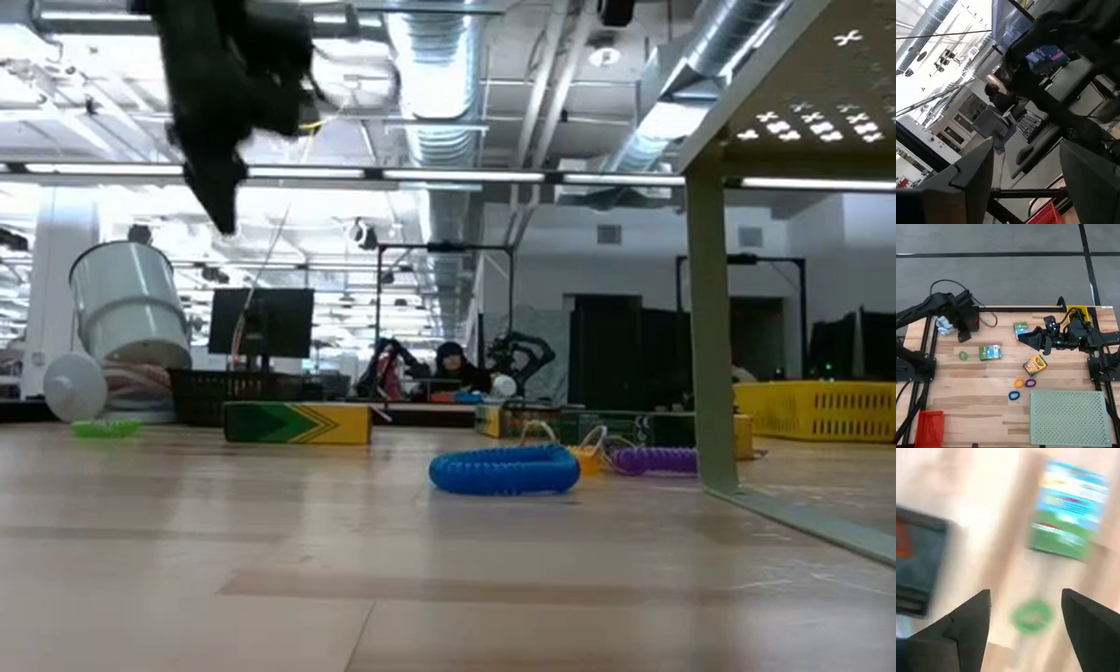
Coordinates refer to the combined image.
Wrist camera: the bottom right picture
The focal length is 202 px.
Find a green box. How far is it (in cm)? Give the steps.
Location: (1067, 511)
Opposite edges: (1058, 554), (1078, 468)
Apparent span = √((1078 - 1058)² + (554 - 468)²) = 88 px
True span ≈ 10.9 cm
Depth = focal length · true span / apparent span = 202 · 10.9 / 88 = 25.0 cm
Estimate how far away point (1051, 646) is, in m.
0.293
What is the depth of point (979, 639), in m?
0.081
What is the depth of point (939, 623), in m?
0.068
